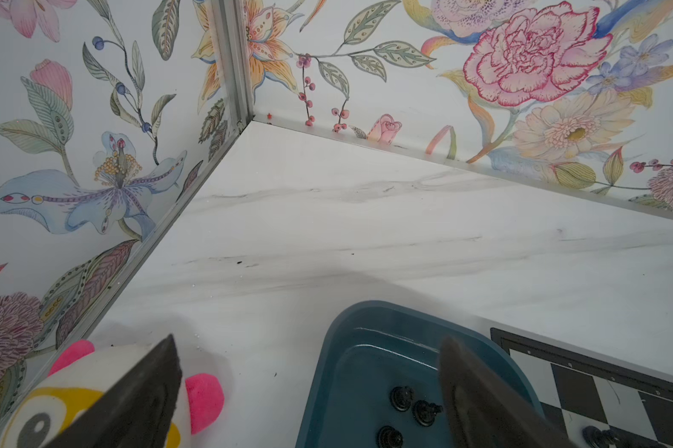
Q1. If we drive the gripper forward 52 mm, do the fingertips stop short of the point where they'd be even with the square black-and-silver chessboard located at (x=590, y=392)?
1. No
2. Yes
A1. 2

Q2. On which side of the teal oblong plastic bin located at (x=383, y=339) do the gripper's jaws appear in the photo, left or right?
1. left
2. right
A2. 1

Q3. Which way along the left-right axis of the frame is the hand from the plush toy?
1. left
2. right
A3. 2

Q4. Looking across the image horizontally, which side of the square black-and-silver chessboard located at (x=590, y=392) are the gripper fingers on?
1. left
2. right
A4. 1

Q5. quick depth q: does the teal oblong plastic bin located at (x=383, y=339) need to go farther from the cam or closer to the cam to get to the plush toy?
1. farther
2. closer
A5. 2

